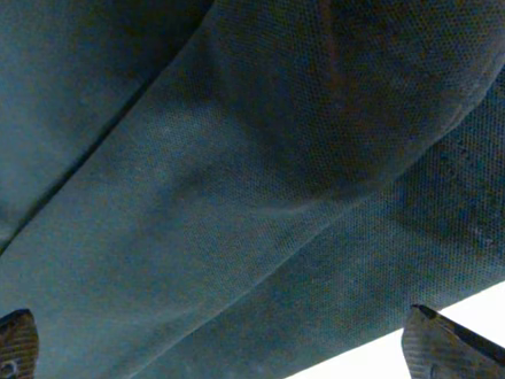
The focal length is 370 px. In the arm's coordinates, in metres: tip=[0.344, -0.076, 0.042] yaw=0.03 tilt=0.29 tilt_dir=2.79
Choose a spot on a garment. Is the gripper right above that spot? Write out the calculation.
Garment: at (206, 175)
Where the gripper would land: (255, 250)
Error right in the picture ≈ -0.019 m
Error up in the picture ≈ 0.029 m
Picture right, in the arm's axes = (cos(yaw), sin(yaw)) = (cos(0.03), sin(0.03)) = (1.000, 0.030)
Picture up, in the arm's axes = (-sin(yaw), cos(yaw)) = (-0.030, 1.000)
Move = error right · picture right + error up · picture up = -0.019 · (1.000, 0.030) + 0.029 · (-0.030, 1.000) = (-0.020, 0.028) m
New position = tip + move = (0.344, -0.076) + (-0.020, 0.028) = (0.324, -0.048) m
Length of the move = √((-0.020)² + 0.028²) = 0.034 m
Lined up (within 0.02 m)? 0.034 ≥ 0.02, so no
